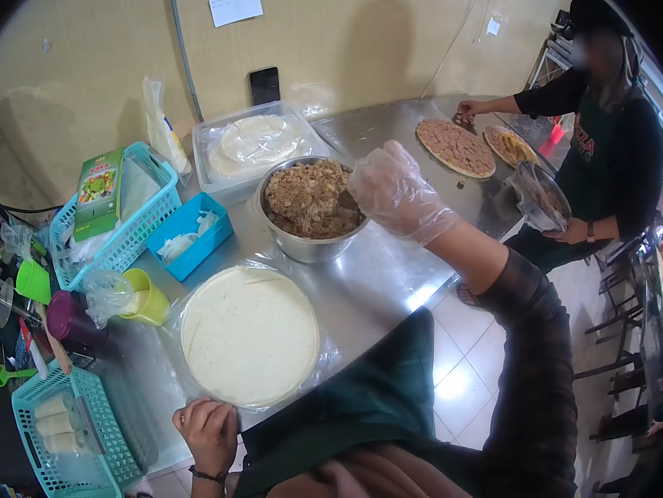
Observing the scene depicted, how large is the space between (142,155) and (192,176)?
13.4 centimetres

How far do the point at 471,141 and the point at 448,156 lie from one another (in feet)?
0.578

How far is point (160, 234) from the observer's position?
1.280 feet

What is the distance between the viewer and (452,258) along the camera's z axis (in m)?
0.246

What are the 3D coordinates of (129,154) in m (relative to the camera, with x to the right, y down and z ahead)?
(-0.441, -0.218, 0.402)

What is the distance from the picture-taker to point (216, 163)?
0.481m

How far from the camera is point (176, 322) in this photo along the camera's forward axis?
13.33 inches

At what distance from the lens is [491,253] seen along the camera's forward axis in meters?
0.228

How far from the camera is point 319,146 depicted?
0.491m

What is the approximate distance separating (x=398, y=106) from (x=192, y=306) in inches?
37.16

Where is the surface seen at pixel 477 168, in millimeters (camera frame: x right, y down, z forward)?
(430, -238, 635)

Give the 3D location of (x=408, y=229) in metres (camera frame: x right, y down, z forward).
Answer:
(0.080, -0.020, 0.256)

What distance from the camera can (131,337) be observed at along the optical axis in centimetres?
31.4

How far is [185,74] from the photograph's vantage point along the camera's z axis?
0.396 meters

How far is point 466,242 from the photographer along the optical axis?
0.234m
